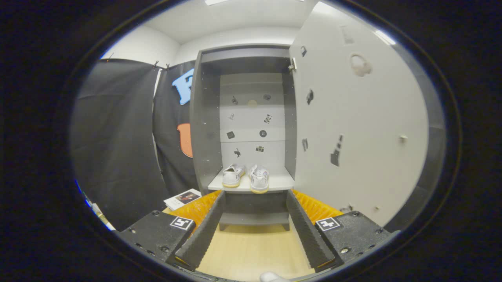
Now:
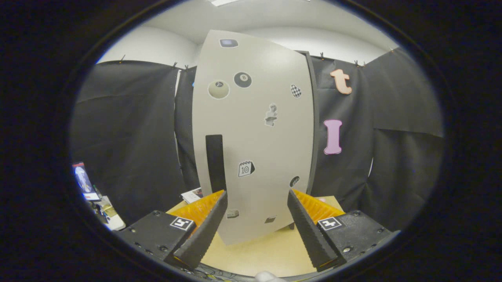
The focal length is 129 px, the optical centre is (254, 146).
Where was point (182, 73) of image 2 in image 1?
[163, 72]
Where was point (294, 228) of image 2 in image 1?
[290, 229]
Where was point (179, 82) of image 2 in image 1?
[159, 82]
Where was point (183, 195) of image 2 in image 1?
[166, 201]
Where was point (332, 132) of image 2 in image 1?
hidden
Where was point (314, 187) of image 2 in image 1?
hidden
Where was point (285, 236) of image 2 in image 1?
[281, 238]
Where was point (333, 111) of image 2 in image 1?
hidden
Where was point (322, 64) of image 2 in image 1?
hidden
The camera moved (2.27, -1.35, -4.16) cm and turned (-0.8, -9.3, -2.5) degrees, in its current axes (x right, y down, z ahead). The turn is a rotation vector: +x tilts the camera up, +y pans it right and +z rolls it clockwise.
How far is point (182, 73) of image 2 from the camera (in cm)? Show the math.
Match in image 1: (163, 72)
Lens distortion: too large to triangulate
Depth ≈ 94.3 cm
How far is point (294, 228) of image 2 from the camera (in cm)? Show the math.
Match in image 1: (290, 229)
Lens distortion: too large to triangulate
Depth ≈ 51.2 cm
